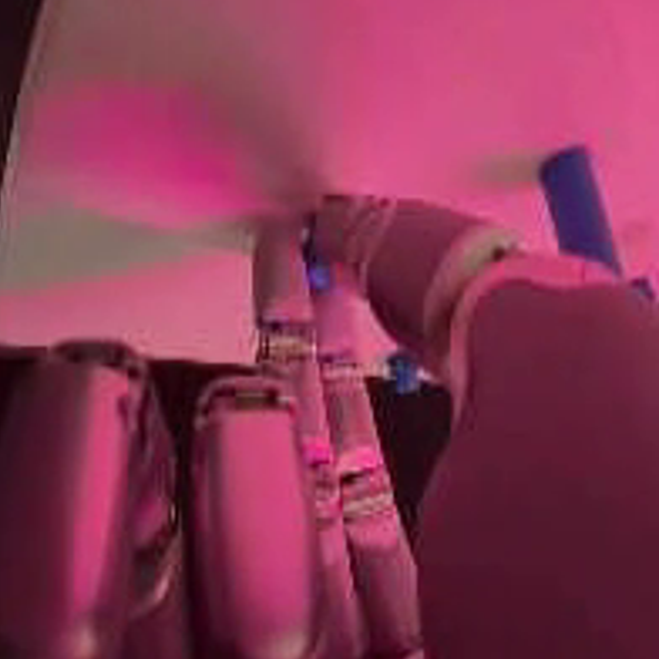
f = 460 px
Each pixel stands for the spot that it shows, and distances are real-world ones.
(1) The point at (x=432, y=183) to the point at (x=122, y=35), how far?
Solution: approximately 97 mm
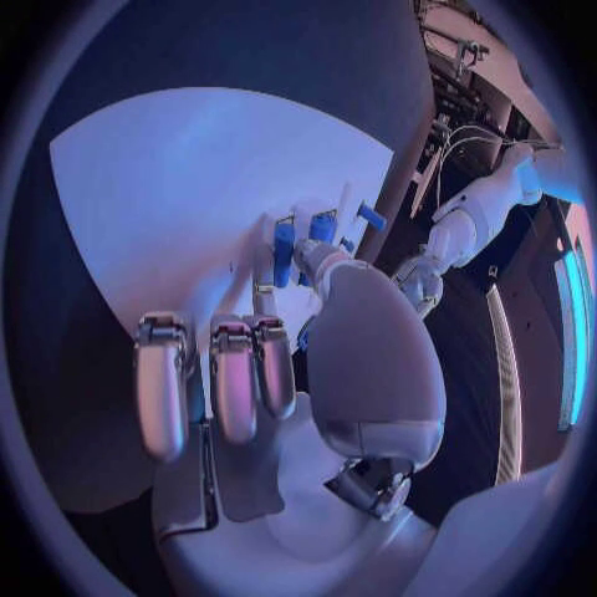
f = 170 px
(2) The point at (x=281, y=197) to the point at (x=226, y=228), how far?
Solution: approximately 50 mm
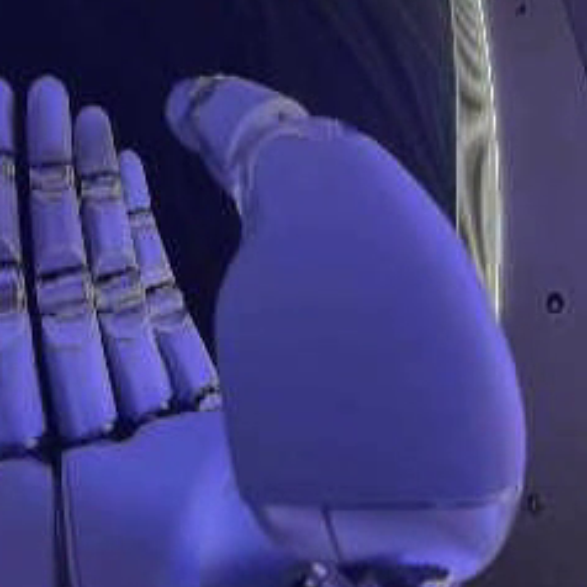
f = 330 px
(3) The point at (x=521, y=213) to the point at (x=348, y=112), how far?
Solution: approximately 1232 mm
